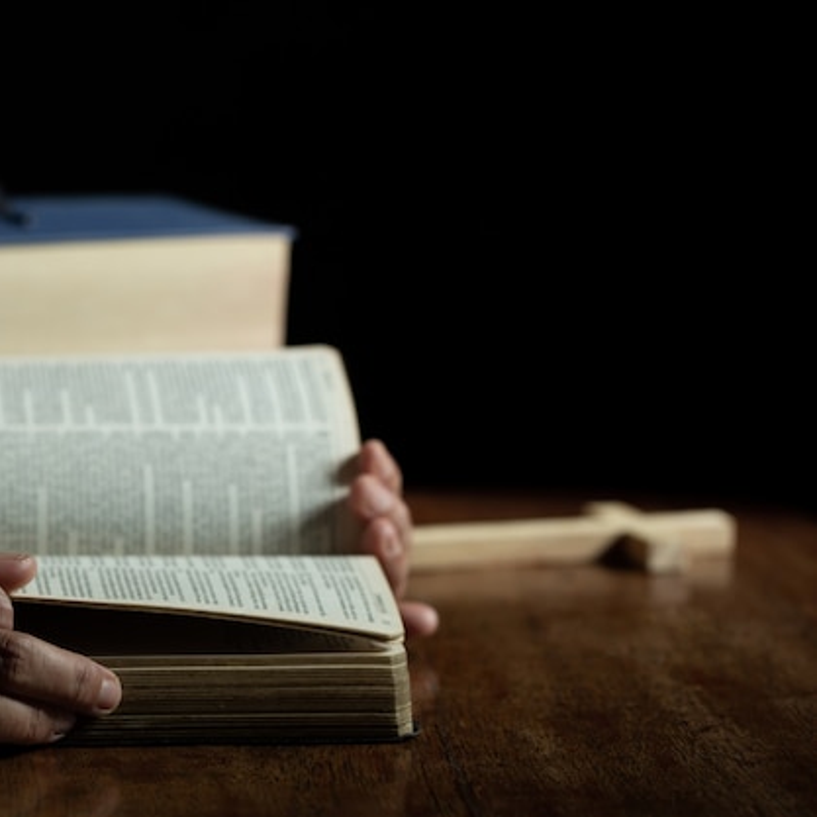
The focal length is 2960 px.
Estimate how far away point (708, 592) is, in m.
1.11
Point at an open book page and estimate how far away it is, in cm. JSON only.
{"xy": [91, 449], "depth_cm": 101.3}
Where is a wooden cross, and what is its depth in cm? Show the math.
Pixel: (580, 541)
Edges: (416, 545), (733, 533)
Size in the image = √((733 − 416)² + (545 − 533)²) = 317 px
True size ≈ 12.4 cm
Depth = focal length × true size ÷ size in the image = 2960 × 12.4 ÷ 317 = 115.8 cm
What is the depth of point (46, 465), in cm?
100.6
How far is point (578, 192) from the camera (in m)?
1.38
